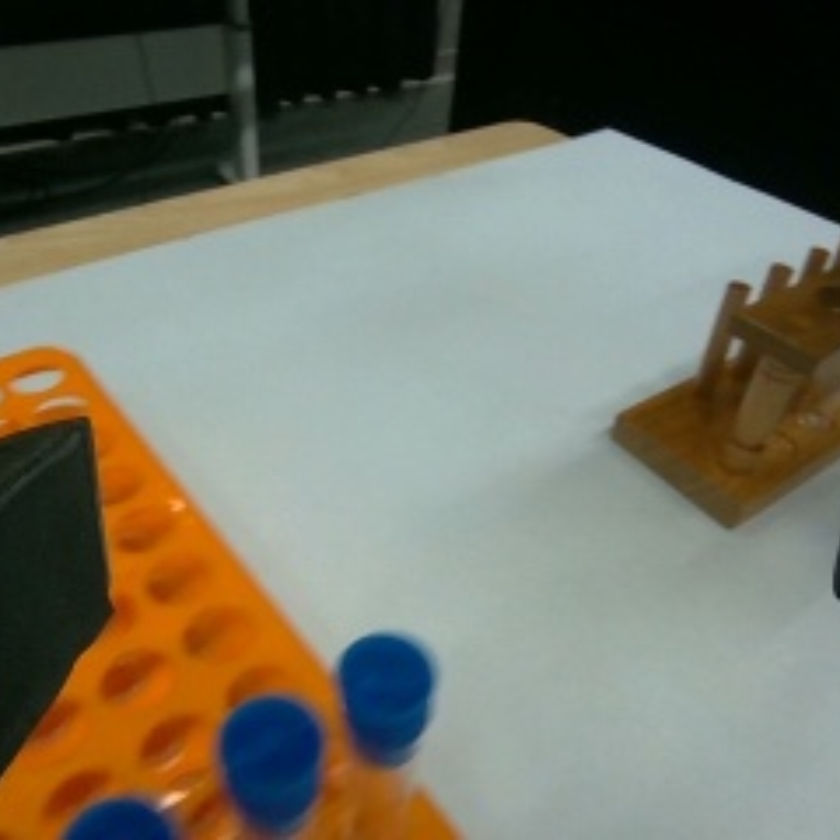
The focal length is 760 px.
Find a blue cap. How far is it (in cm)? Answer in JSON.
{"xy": [386, 673], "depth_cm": 12.3}
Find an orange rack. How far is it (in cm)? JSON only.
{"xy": [201, 649], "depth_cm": 20.1}
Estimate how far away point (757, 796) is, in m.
0.225
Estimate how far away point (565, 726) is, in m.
0.239
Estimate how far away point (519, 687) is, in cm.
24.8
